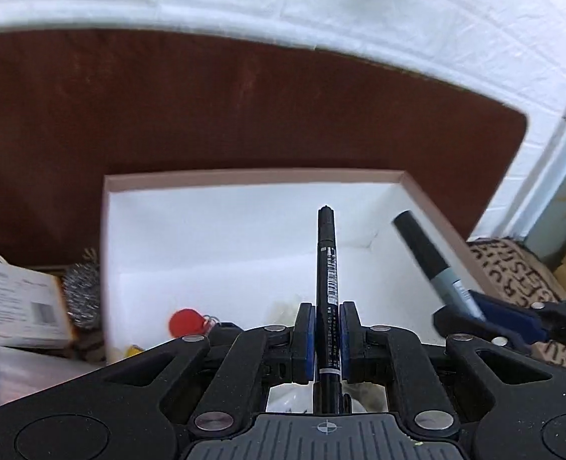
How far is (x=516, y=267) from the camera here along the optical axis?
0.53m

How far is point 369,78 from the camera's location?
1.024ft

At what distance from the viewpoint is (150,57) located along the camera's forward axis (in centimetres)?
23.9

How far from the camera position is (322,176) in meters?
0.36

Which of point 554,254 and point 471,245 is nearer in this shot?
point 471,245

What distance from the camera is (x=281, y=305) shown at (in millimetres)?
376

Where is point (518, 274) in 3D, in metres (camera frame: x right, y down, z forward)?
(0.375, 0.075, 0.514)

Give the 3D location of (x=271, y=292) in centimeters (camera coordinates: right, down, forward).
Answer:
(-1.2, 6.4, 38.5)

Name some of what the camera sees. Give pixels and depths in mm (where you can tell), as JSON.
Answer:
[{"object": "thin black pen", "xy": [327, 263], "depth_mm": 154}, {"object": "silver scrubber", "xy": [81, 291], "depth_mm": 294}, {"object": "brown board", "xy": [209, 108], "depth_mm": 283}, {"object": "red tag", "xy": [186, 323], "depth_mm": 328}, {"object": "white carton", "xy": [3, 303]}, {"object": "open cardboard box", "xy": [254, 178], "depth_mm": 332}]

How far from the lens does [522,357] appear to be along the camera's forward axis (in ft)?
0.25

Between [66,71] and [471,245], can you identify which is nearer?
[66,71]

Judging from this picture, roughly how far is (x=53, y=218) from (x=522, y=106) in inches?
25.18

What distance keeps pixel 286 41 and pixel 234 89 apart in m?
0.06

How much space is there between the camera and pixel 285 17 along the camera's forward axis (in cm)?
28.2

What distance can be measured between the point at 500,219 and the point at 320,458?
30.96 inches

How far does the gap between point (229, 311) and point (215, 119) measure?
0.18m

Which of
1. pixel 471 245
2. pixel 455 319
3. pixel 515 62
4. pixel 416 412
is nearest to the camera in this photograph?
pixel 416 412

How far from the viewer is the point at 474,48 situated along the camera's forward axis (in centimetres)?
37.2
